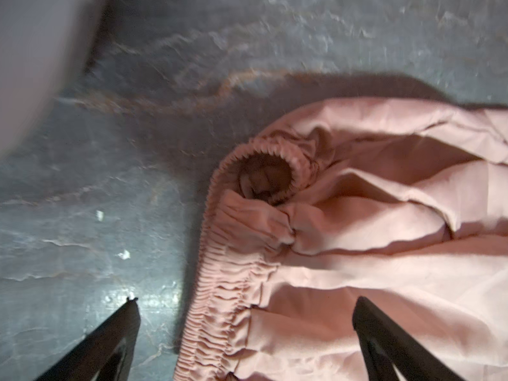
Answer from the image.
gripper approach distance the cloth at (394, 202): 3.9 centimeters.
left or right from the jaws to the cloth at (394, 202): Right.
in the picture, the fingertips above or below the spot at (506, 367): Above.
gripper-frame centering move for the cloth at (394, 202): Right by 8.1 centimeters, then up by 2.8 centimeters.
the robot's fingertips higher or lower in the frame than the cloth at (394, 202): Lower.
